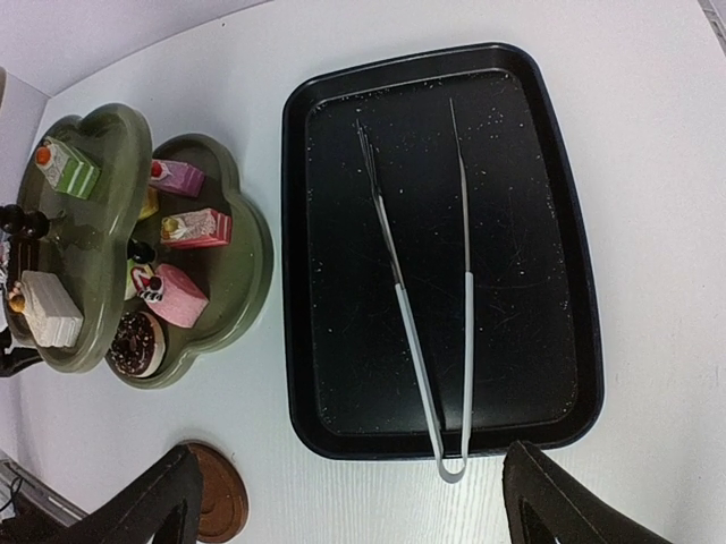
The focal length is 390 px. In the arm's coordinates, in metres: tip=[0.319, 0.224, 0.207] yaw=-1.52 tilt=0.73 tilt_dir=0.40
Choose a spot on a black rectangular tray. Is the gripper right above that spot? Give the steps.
Black rectangular tray: at (356, 408)
Going straight down, the gripper lands at: (434, 392)
Gap right in the picture ≈ -0.064 m
Gap up in the picture ≈ -0.013 m
Picture right, in the arm's axes = (cos(yaw), sin(yaw)) = (cos(-1.52), sin(-1.52)) = (0.051, -0.999)
Picture up, in the arm's axes = (-sin(yaw), cos(yaw)) = (0.999, 0.051)
Move = gap right * picture right + gap up * picture up = -0.064 * (0.051, -0.999) + (-0.013) * (0.999, 0.051) = (-0.016, 0.063) m
Goal = tip + move = (0.319, 0.224) + (-0.016, 0.063) = (0.303, 0.287) m
Distance to move = sqrt((-0.016)^2 + 0.063^2) = 0.065 m
Lined up (within 0.02 m)? 0.065 >= 0.02, so no
